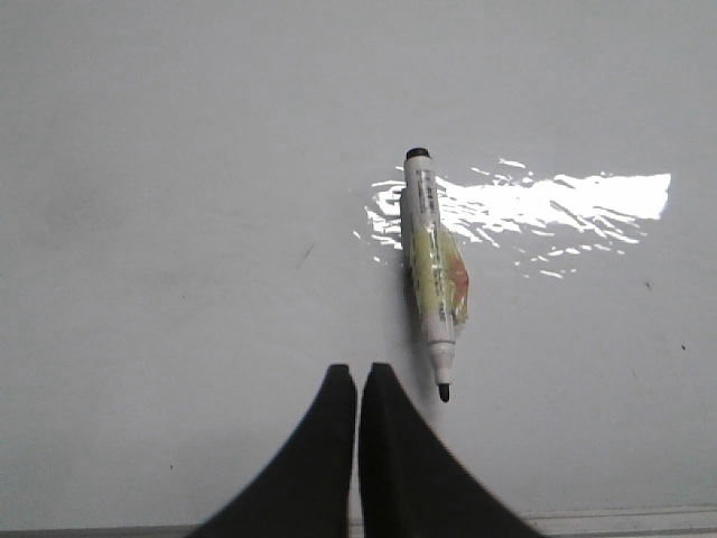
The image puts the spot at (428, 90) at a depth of 35 cm.
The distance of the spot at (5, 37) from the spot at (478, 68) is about 31 cm.
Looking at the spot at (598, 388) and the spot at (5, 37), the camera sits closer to the spot at (598, 388).
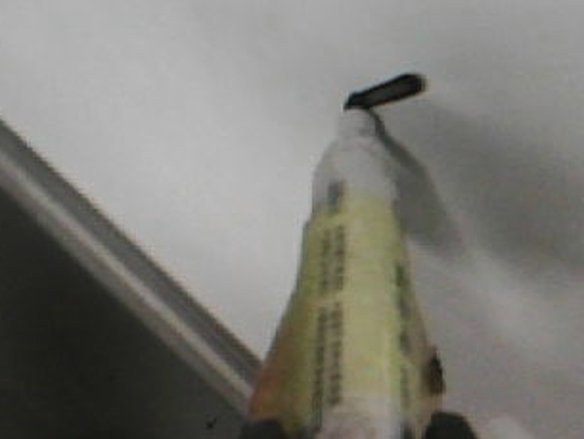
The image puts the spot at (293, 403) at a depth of 12 cm.
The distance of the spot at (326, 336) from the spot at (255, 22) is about 8 cm.
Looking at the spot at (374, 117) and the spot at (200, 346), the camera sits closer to the spot at (374, 117).
